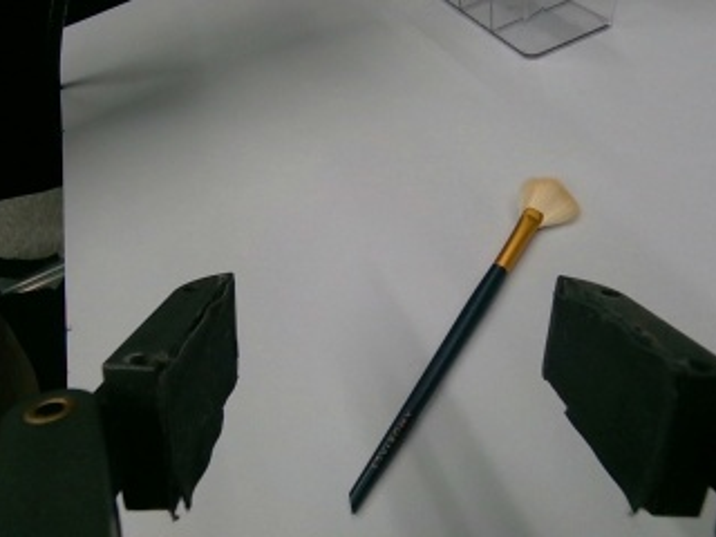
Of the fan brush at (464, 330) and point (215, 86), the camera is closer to the fan brush at (464, 330).
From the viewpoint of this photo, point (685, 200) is 20.8 cm away.
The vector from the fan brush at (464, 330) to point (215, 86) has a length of 27.5 cm.
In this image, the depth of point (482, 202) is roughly 23.2 cm.
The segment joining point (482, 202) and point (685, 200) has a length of 8.3 cm.
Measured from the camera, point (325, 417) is 18.4 cm away.
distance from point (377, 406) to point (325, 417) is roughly 2.0 cm
